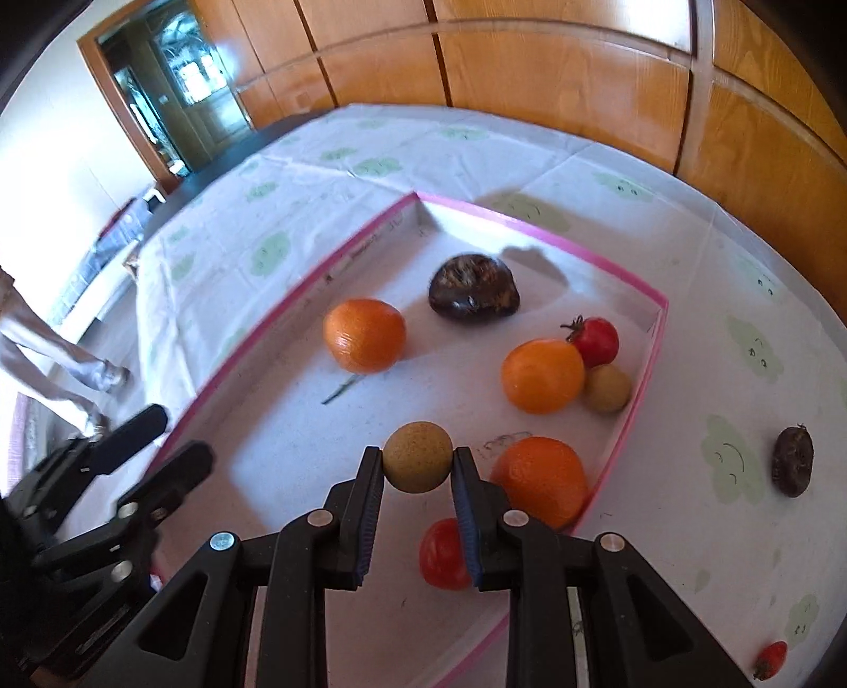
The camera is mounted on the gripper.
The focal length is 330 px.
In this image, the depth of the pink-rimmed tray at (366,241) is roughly 20.3 centimeters.
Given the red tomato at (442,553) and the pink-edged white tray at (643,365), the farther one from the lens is the pink-edged white tray.
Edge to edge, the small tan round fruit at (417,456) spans 2.5 centimeters.
